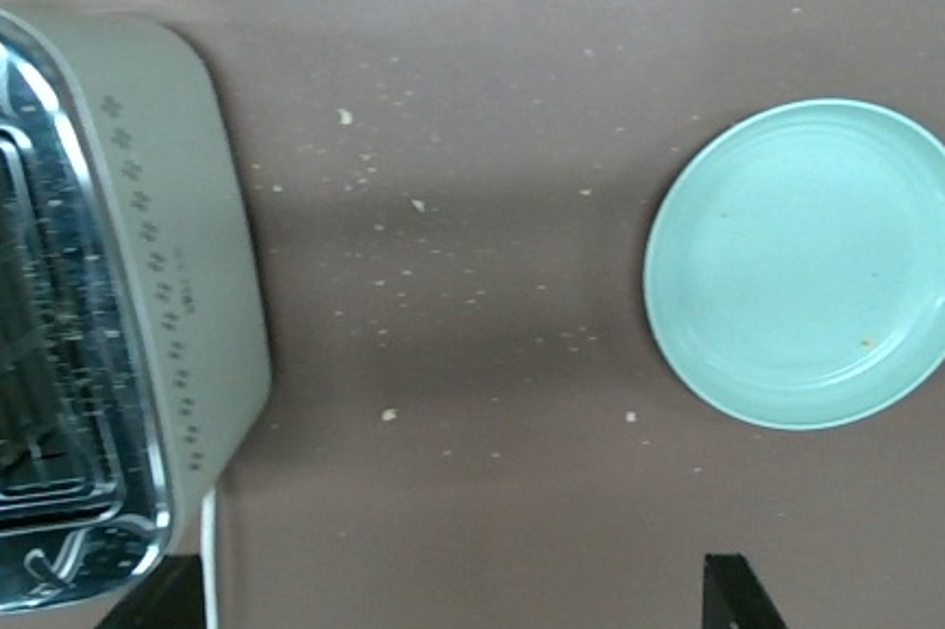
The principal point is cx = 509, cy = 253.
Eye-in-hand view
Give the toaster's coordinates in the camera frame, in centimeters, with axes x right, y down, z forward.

-16.8, -3.7, 30.4

